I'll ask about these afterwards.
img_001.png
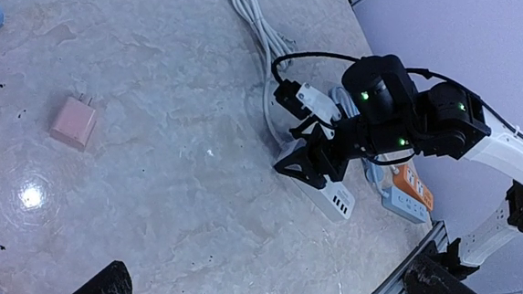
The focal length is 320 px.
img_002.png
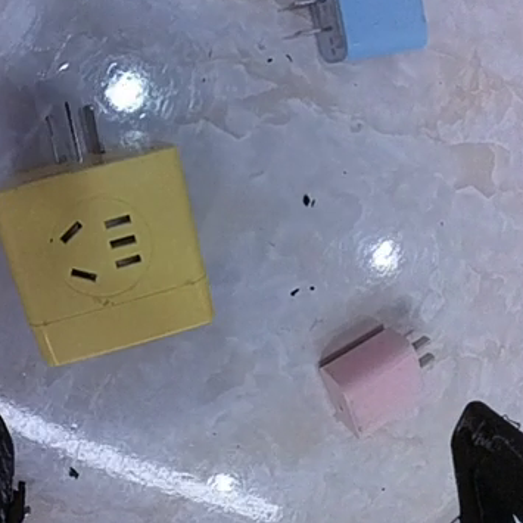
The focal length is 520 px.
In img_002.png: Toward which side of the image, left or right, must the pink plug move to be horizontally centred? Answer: left
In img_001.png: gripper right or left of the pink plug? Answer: right
